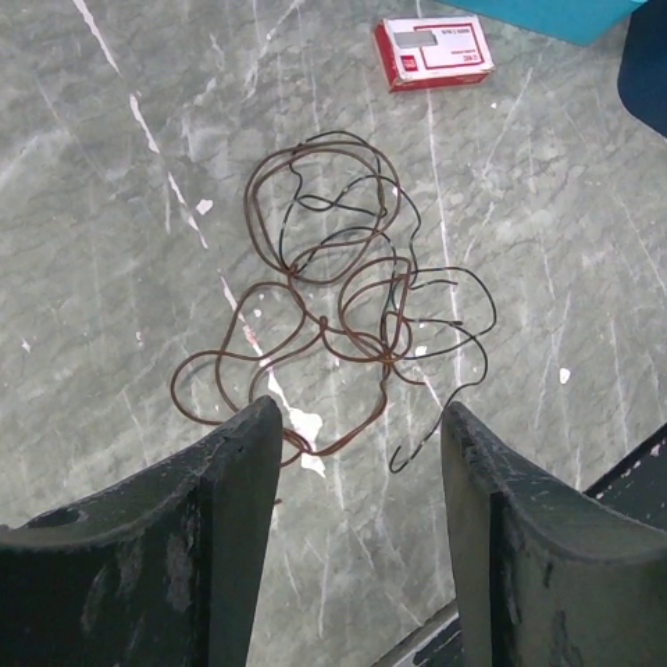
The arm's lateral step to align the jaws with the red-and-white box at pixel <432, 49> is 1.3 inches to the right.
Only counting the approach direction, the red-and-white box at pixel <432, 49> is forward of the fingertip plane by 10.9 inches.
